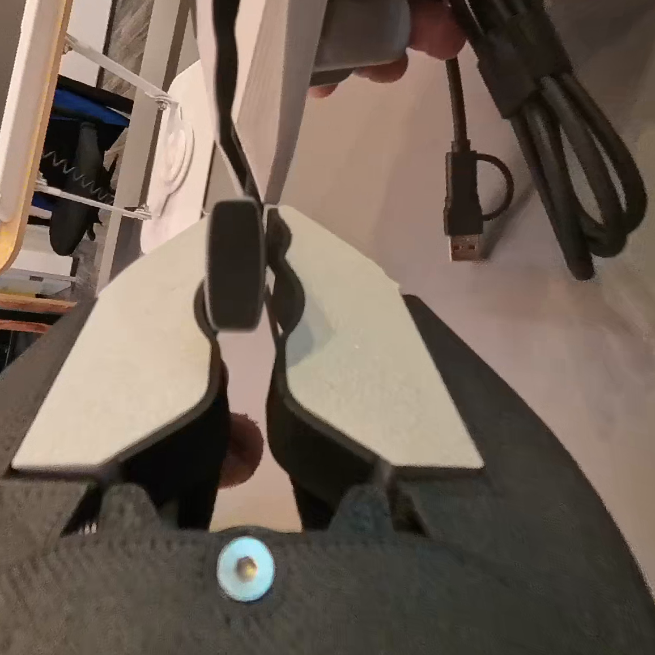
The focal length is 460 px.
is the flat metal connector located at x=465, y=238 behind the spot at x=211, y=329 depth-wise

Yep

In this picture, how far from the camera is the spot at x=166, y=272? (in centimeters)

9.4 cm

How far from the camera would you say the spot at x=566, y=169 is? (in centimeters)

14.3 cm

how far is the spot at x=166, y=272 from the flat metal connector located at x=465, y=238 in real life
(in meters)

0.146 m

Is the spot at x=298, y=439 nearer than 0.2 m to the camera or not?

Yep

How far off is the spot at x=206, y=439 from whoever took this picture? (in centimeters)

7.3 cm

